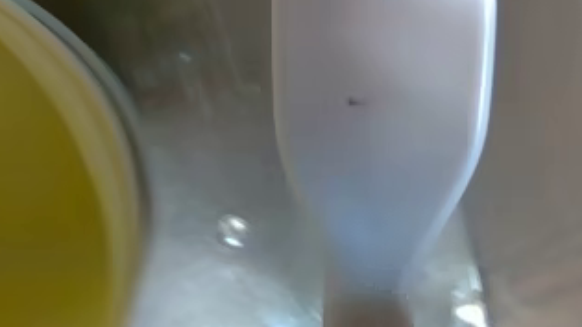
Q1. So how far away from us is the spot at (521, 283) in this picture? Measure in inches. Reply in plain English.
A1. In this image, the depth of the spot at (521, 283) is roughly 8.8 inches.

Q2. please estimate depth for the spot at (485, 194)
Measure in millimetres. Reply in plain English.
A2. In this image, the depth of the spot at (485, 194) is roughly 217 millimetres.

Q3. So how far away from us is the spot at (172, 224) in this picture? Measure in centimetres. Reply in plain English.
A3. In camera coordinates, the spot at (172, 224) has a depth of 19.8 centimetres.

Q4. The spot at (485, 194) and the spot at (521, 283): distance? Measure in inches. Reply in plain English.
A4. Taking depth into account, the spot at (485, 194) and the spot at (521, 283) are 1.6 inches apart.

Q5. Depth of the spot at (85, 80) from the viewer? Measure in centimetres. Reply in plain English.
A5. The estimated depth of the spot at (85, 80) from the camera is 18.2 centimetres.

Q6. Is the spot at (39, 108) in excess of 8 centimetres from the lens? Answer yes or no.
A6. yes

